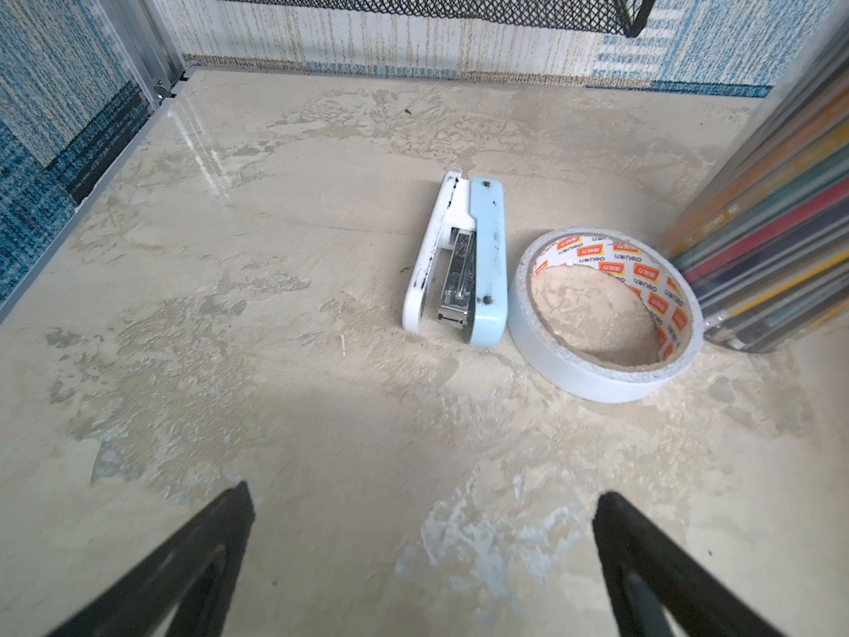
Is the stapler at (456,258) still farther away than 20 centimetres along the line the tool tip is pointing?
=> no
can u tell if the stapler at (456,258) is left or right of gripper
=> From what I can see, right.
